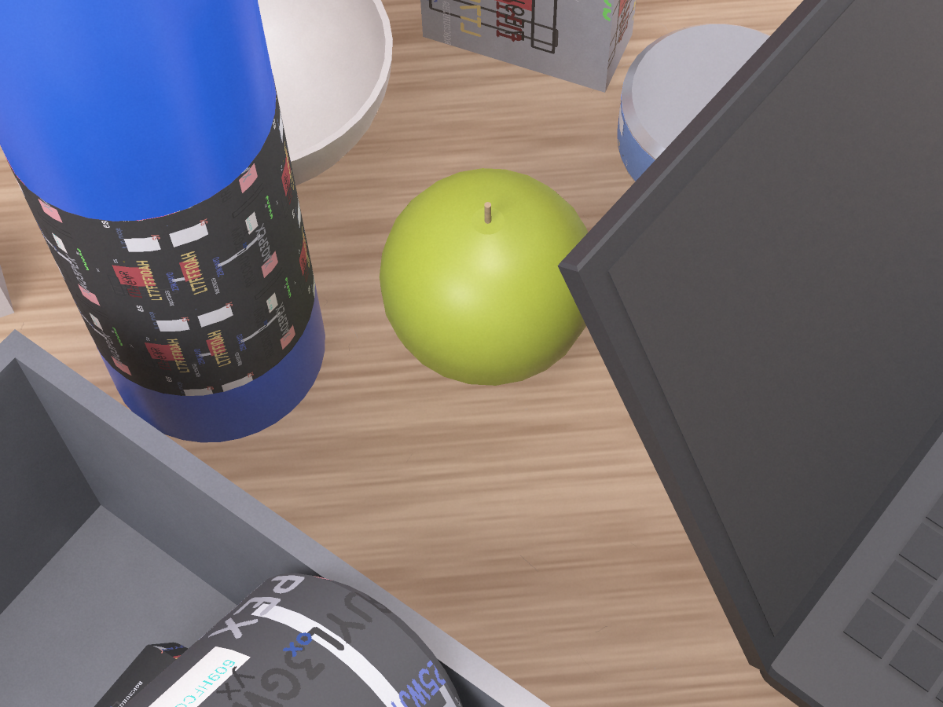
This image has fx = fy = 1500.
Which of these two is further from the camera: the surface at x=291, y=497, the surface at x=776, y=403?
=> surface at x=291, y=497
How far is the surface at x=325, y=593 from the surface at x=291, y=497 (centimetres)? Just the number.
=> 16.1
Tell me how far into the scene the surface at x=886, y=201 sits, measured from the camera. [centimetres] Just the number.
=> 50.6
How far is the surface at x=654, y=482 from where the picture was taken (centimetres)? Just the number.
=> 58.0
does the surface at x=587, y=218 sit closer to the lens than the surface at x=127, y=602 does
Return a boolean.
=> False
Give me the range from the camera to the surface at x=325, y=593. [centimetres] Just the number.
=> 42.1
